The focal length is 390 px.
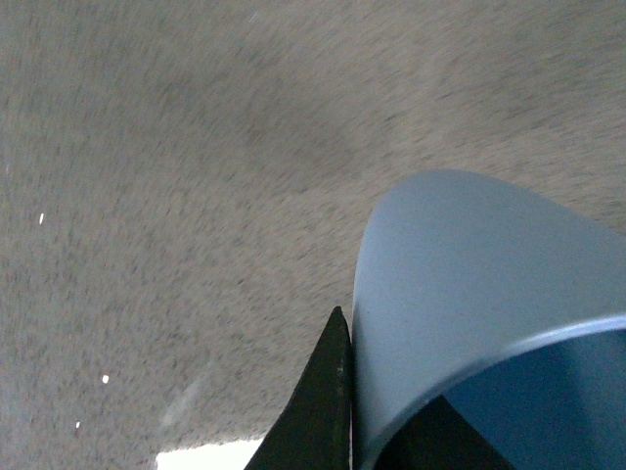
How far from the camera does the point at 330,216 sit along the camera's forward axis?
270 mm

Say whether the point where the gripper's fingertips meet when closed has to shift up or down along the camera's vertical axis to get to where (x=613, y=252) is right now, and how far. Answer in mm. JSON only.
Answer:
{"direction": "up", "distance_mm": 19}

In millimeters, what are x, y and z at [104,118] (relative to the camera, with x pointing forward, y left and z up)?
(299, 161, 94)

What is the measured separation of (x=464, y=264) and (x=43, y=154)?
34.5 cm

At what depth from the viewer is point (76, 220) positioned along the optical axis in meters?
0.30

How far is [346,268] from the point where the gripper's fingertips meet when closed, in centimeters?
16.7

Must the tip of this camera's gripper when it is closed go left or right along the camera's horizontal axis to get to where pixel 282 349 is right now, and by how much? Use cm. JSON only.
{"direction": "left", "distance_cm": 3.0}

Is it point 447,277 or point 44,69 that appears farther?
point 44,69

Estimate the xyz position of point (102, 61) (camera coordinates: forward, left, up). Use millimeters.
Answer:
(299, 163, 139)

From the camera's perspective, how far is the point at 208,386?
288 millimetres

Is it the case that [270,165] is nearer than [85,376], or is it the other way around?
[270,165]

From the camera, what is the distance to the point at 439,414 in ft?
0.21

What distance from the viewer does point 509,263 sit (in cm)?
7.1

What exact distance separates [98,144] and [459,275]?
30.8 cm

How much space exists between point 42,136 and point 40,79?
0.04 m

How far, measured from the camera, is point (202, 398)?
0.948 ft

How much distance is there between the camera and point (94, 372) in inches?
12.00

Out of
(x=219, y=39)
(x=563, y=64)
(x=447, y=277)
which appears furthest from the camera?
(x=219, y=39)

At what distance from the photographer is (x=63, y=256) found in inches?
12.08

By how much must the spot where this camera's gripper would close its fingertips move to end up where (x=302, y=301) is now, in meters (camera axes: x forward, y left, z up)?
(0.172, 0.016, -0.021)

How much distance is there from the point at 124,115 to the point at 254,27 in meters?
0.12

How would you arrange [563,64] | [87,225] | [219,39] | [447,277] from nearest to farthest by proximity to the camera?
[447,277] < [563,64] < [219,39] < [87,225]

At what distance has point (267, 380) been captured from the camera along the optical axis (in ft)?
0.92

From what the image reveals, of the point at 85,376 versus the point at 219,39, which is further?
the point at 85,376

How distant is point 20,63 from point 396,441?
394mm

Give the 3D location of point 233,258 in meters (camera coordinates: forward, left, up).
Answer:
(0.282, 0.057, -0.012)

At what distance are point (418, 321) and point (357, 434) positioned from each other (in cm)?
2.3
